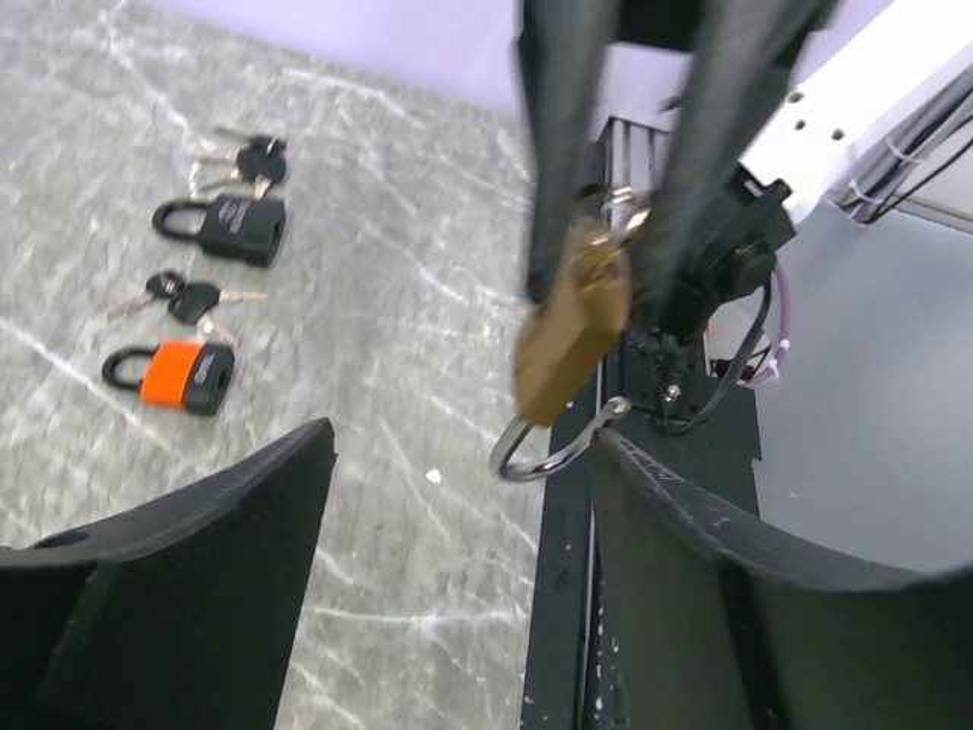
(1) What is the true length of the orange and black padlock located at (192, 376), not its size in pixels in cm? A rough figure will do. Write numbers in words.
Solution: eight centimetres
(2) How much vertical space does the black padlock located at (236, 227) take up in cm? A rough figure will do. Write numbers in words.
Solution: three centimetres
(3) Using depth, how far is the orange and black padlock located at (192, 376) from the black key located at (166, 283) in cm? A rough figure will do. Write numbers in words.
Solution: nine centimetres
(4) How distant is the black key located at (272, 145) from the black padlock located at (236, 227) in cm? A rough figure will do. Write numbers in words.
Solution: twelve centimetres
